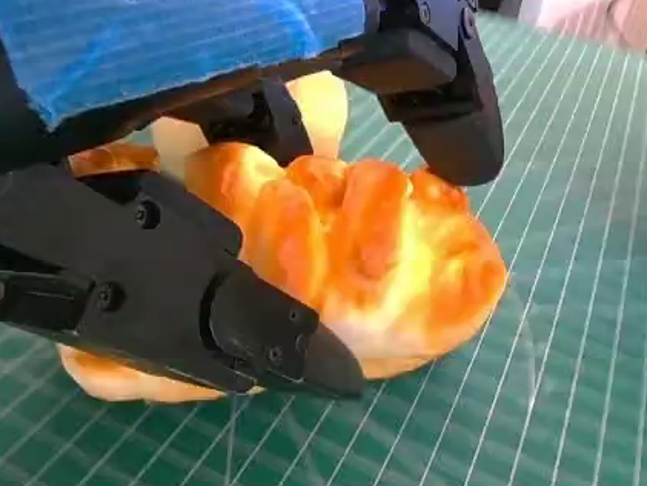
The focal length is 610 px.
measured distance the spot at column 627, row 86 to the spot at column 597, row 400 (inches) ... 10.2
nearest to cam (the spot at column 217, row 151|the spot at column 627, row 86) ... spot at column 217, row 151
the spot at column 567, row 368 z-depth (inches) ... 6.7
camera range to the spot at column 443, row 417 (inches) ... 6.1
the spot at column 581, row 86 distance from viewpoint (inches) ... 13.4
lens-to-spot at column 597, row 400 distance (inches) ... 6.4
